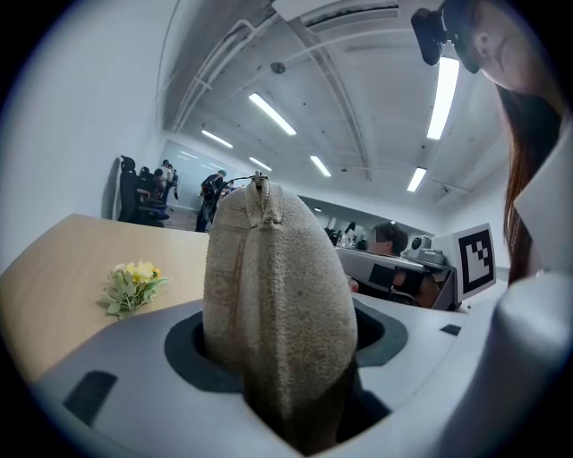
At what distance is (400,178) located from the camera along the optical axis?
326.8cm

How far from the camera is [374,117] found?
1.876 metres

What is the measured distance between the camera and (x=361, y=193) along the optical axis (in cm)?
445.9

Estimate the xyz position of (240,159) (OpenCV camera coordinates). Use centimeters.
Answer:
(-213.0, -302.2, 545.0)

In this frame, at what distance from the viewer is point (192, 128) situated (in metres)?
3.524

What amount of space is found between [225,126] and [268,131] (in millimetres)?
1625

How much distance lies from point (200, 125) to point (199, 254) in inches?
209.42

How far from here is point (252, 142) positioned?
489.1cm

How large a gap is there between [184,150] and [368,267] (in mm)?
5779

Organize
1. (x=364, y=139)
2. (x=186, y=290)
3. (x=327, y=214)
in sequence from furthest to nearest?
1. (x=327, y=214)
2. (x=364, y=139)
3. (x=186, y=290)

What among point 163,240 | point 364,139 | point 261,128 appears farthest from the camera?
point 261,128

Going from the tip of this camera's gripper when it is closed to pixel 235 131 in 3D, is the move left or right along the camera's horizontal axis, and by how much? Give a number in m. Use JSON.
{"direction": "left", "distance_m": 1.980}

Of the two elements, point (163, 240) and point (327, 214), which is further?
point (327, 214)

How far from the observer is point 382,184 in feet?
13.401

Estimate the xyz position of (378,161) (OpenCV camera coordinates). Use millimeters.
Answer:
(2499, -1850, 3152)

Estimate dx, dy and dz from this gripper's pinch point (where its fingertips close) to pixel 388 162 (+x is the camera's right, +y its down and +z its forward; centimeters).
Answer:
(266.5, -181.3, 284.0)

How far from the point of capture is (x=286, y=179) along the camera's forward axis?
18.853ft

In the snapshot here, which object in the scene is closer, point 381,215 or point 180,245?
point 180,245

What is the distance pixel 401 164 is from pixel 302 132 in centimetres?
289.2

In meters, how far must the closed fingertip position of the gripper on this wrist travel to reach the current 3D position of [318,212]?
5.503

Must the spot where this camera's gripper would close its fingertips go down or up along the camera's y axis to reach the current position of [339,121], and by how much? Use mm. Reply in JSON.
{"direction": "up", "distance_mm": 2489}

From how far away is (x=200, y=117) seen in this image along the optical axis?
3.166 m

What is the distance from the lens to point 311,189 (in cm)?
528.3

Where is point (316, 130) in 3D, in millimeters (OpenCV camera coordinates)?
(756, -2644, 3162)

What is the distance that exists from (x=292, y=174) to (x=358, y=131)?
3.525 m

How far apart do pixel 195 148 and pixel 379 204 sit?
6.809 metres
